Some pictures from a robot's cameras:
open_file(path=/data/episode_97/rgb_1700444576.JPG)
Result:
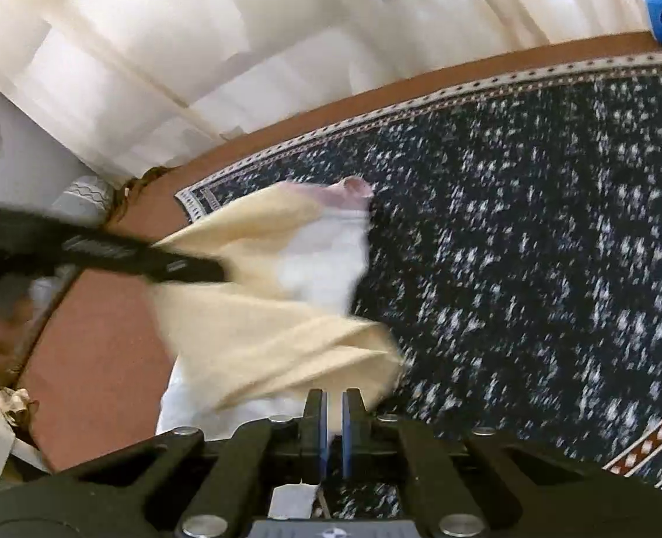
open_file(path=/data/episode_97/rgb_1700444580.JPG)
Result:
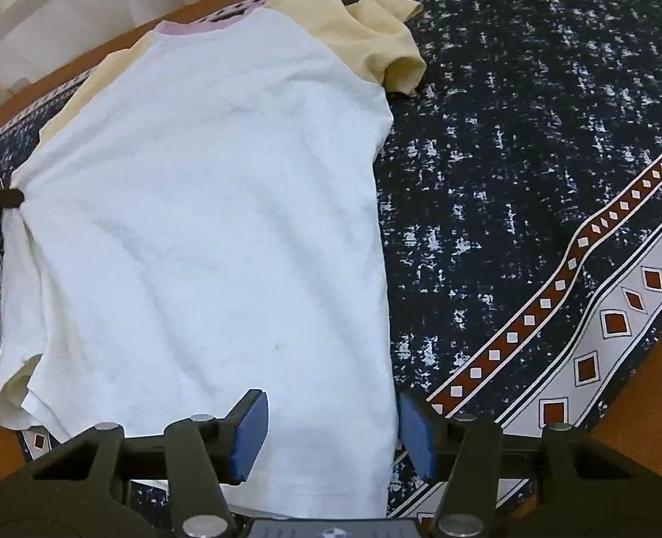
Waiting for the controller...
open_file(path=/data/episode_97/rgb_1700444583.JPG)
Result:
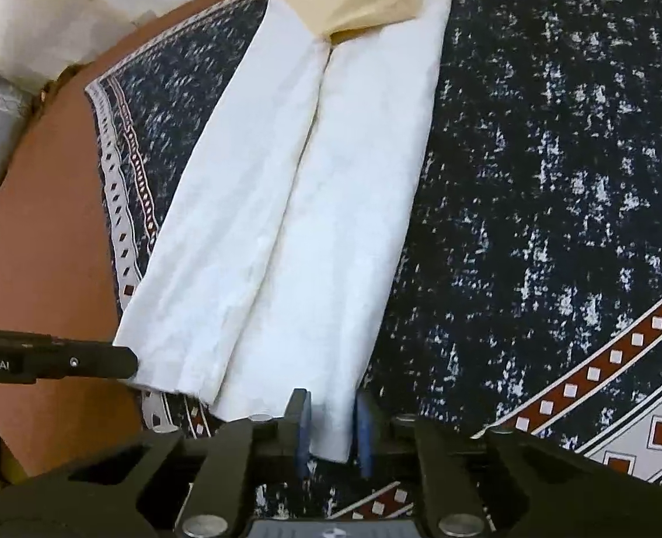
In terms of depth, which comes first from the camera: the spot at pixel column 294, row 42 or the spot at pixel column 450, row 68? the spot at pixel column 450, row 68
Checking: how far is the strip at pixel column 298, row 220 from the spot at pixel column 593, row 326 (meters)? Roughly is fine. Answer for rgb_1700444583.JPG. 0.13 m
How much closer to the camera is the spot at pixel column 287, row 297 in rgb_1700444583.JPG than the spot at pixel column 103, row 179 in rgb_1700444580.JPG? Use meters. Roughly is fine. 0.09 m
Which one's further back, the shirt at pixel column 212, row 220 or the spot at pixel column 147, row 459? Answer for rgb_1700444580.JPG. the shirt at pixel column 212, row 220
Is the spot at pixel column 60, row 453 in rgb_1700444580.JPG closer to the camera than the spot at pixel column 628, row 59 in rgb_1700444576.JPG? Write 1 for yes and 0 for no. 1
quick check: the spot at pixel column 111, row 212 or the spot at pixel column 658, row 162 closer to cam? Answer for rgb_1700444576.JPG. the spot at pixel column 658, row 162
